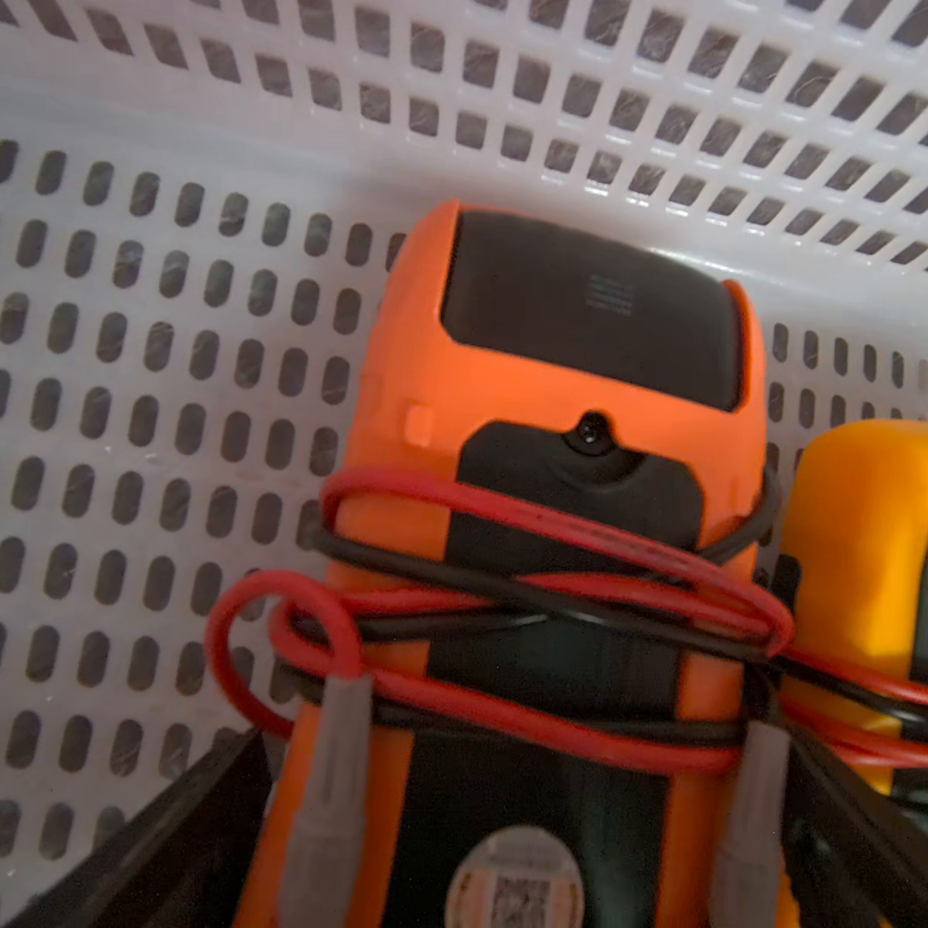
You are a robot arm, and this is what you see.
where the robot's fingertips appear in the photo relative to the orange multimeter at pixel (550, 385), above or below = below
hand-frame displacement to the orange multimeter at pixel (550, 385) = right by 0.6 cm, then up by 6.0 cm, then forward by 1.8 cm
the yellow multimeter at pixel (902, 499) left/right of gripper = right
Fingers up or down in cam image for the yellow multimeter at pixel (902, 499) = up
